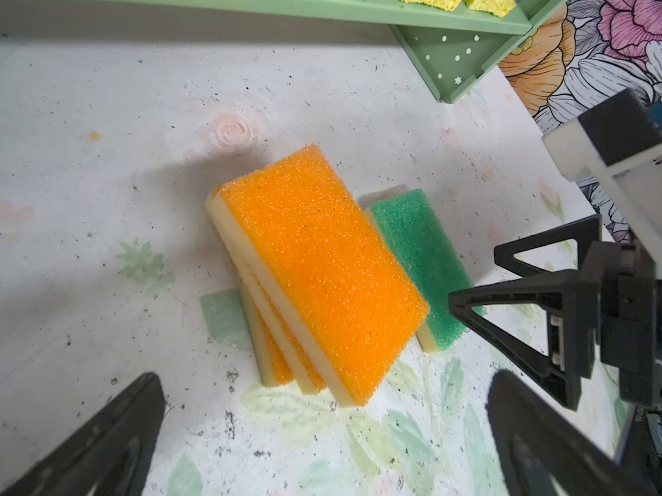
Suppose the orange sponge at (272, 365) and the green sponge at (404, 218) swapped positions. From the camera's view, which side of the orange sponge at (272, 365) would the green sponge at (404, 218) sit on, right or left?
left

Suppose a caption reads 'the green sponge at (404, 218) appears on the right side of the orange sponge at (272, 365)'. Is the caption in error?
no

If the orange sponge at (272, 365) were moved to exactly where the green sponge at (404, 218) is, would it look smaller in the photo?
yes

